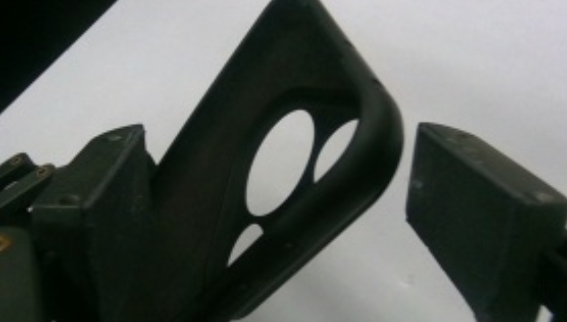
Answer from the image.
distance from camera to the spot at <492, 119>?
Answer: Roughly 23.3 centimeters.
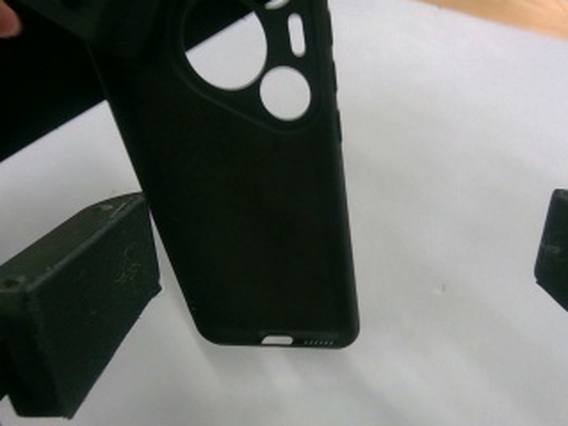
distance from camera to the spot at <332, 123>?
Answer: Roughly 12.5 centimeters.
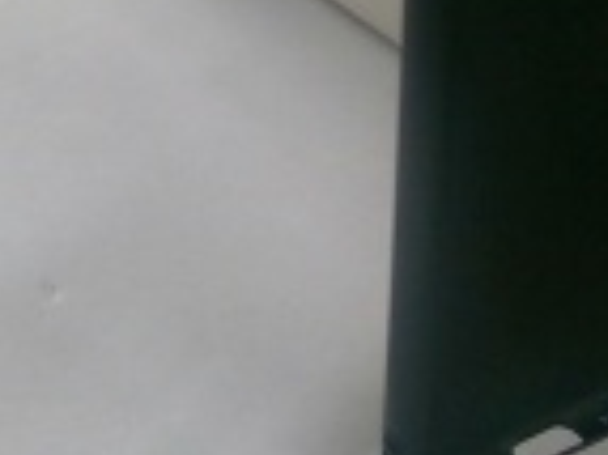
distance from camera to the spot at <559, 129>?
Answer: Roughly 13.6 centimeters.
